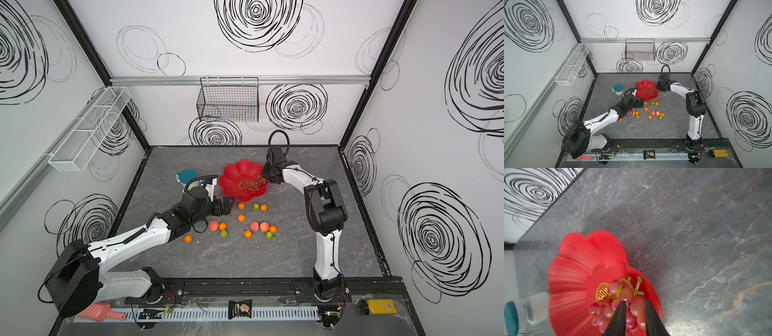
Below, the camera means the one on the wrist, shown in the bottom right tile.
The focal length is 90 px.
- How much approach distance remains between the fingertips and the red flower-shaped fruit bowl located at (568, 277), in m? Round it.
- Estimated 0.10 m.
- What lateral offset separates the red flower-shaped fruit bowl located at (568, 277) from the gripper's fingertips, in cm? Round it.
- 15 cm left, approximately.
